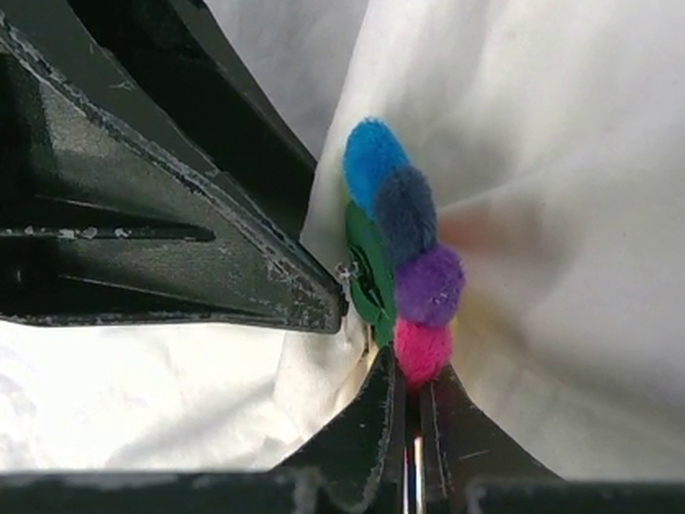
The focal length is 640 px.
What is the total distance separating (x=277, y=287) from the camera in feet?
0.492

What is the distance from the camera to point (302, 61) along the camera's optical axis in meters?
0.205

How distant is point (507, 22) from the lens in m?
0.154

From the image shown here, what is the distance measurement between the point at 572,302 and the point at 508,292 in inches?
0.64

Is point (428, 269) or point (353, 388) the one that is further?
point (353, 388)

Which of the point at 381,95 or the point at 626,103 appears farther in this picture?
the point at 381,95

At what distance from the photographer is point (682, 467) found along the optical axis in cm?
11.7

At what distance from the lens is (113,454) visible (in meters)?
0.266

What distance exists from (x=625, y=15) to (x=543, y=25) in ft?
0.064

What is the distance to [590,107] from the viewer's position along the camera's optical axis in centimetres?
13.8

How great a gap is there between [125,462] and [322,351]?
128mm

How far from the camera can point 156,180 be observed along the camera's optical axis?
14.2 cm

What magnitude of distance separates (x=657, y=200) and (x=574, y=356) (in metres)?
0.038

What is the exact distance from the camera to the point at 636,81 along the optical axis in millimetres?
131

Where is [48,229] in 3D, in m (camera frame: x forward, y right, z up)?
(0.145, -0.062, 0.006)

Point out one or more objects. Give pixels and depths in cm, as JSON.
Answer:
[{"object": "brooch", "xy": [405, 246], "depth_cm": 11.9}]

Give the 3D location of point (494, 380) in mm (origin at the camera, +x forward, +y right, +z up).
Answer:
(149, 36, -30)

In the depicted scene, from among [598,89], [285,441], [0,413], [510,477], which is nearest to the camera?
[510,477]
